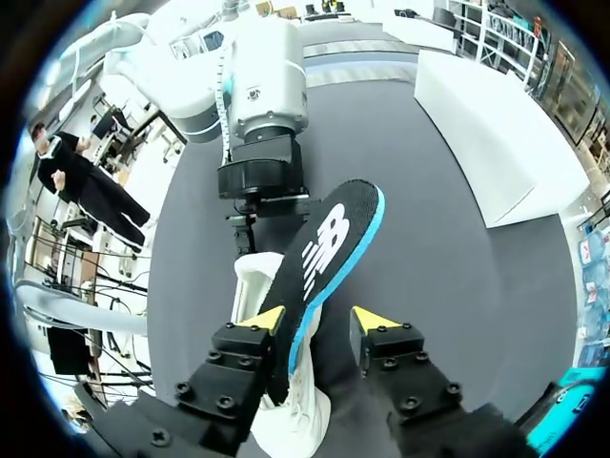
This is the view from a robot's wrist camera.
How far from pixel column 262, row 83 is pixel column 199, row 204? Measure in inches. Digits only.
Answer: 11.5
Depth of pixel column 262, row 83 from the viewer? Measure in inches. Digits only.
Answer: 6.5
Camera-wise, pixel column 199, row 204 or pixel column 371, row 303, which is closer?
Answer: pixel column 371, row 303
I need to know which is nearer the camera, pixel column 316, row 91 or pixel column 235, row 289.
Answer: pixel column 235, row 289
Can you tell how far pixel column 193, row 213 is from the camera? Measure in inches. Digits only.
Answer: 14.1
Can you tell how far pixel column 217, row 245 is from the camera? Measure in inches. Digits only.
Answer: 12.5
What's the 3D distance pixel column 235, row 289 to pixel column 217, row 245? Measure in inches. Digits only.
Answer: 3.5
